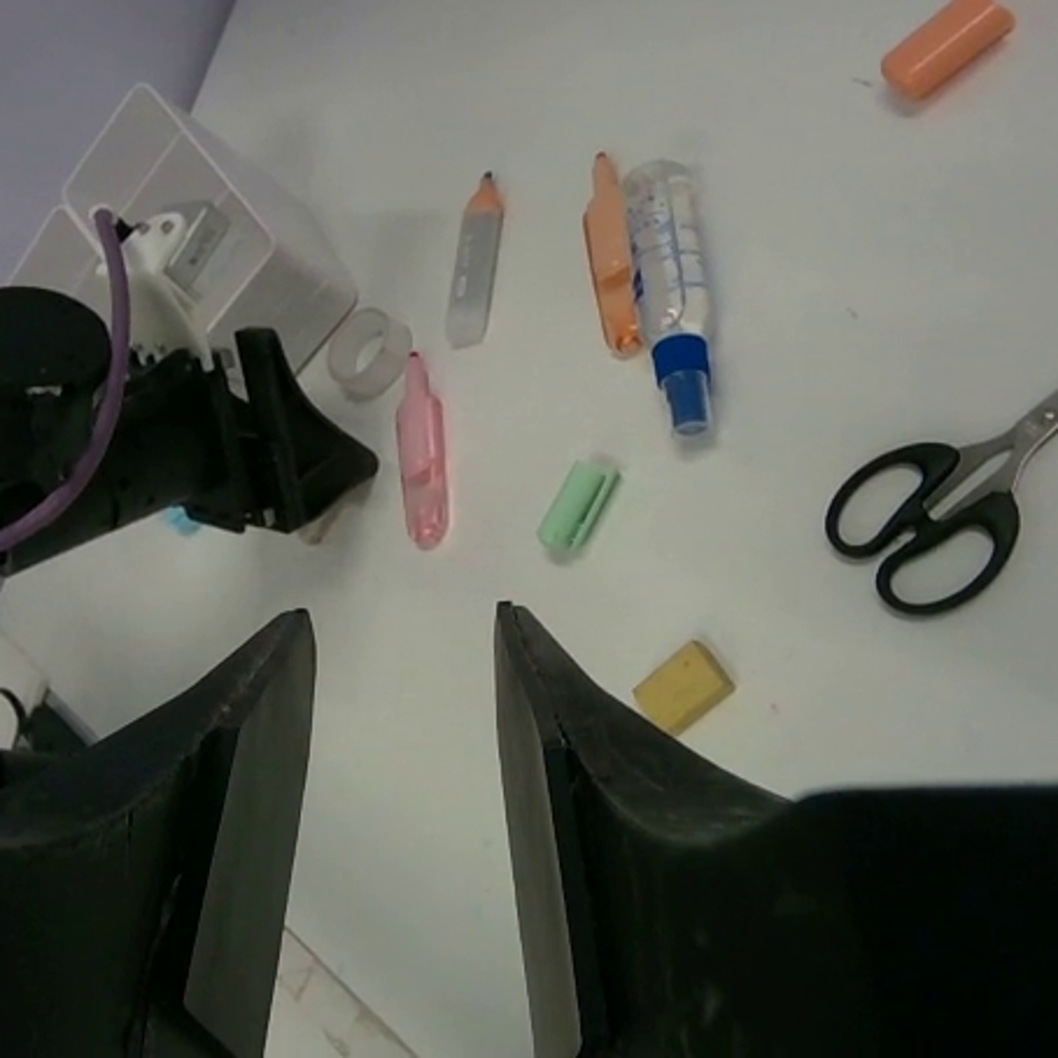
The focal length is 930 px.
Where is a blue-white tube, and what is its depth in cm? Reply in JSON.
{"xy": [672, 290], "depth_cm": 38.2}
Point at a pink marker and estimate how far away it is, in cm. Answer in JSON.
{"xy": [418, 418], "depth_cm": 49.1}
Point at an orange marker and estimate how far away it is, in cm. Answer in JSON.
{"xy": [609, 252], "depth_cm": 43.2}
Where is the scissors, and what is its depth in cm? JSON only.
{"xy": [986, 511], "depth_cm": 29.9}
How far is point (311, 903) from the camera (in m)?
0.46
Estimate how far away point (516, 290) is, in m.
0.48
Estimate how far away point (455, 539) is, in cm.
46.2
